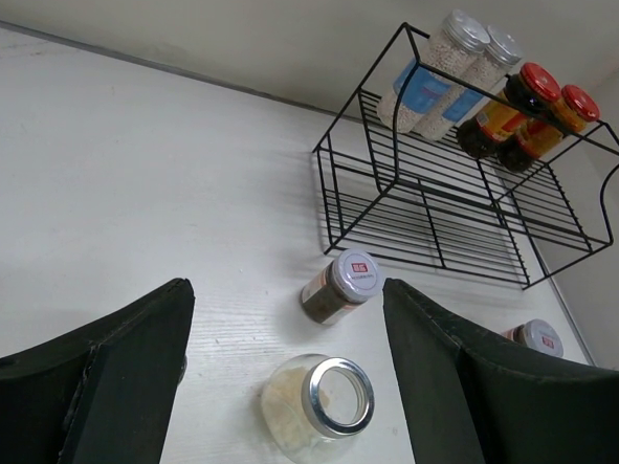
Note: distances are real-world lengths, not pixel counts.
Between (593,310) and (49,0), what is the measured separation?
3.390 ft

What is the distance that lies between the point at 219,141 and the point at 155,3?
201mm

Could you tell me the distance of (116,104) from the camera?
540 millimetres

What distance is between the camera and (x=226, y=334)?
0.446 metres

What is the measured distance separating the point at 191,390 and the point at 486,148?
1.686 feet

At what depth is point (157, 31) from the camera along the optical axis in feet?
1.937

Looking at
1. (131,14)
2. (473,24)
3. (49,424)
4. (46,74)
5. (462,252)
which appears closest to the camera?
(49,424)

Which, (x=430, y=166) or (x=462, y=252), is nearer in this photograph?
(x=462, y=252)

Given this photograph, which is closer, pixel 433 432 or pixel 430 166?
pixel 433 432

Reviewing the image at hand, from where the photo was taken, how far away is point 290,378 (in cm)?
37.6

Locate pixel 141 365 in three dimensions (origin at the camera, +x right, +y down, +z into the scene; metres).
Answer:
(-0.042, 0.033, 0.100)

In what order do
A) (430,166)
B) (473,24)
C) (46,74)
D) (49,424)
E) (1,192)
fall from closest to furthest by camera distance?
(49,424)
(1,192)
(473,24)
(46,74)
(430,166)

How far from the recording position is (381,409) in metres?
0.487

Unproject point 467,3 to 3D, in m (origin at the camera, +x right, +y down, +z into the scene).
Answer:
(0.248, -0.358, 0.649)

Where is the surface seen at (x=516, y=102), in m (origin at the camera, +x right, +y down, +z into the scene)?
(0.276, -0.173, 0.549)

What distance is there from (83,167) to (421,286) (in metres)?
0.489

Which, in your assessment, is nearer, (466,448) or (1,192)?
(466,448)

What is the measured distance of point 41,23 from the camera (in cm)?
54.9

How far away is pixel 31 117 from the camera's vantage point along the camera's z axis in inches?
18.61

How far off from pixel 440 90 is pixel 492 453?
1.666ft

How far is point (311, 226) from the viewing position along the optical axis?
588 millimetres

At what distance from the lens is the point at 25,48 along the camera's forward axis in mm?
521

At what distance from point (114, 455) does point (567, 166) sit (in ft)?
3.294
